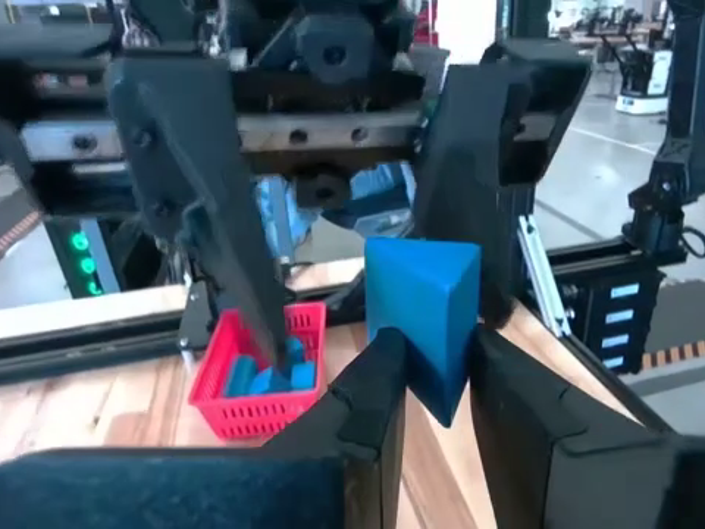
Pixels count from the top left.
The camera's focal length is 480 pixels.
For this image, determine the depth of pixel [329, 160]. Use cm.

It's roughly 17.1 cm from the lens.

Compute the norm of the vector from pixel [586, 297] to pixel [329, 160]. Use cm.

I get 59.6 cm.

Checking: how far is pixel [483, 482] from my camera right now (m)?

Estimated at 0.376 m.

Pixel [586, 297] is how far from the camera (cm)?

The camera is 65.2 cm from pixel [586, 297].

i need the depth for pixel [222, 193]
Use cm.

Pixel [222, 193] sits about 11.7 cm away.

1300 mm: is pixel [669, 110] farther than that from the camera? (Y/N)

N.

